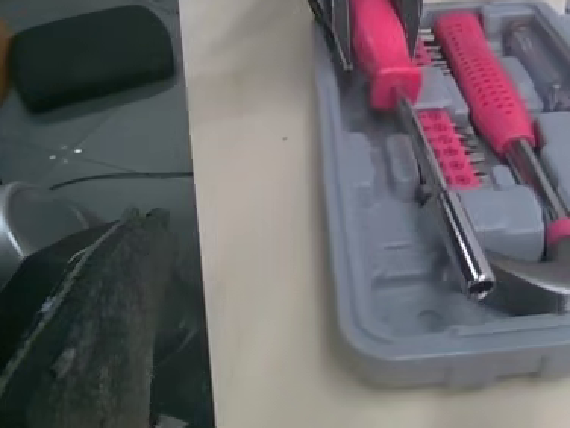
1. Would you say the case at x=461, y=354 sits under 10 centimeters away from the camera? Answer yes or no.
No.
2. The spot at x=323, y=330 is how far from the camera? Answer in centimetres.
Maybe 17.7 centimeters.
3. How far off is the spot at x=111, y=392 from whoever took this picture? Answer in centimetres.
7.6 centimeters, roughly.
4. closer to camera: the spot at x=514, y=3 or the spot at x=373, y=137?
The nearer one is the spot at x=373, y=137.
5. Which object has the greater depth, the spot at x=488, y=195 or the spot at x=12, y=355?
It would be the spot at x=488, y=195.
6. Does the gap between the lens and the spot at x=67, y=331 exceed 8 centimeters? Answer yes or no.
No.
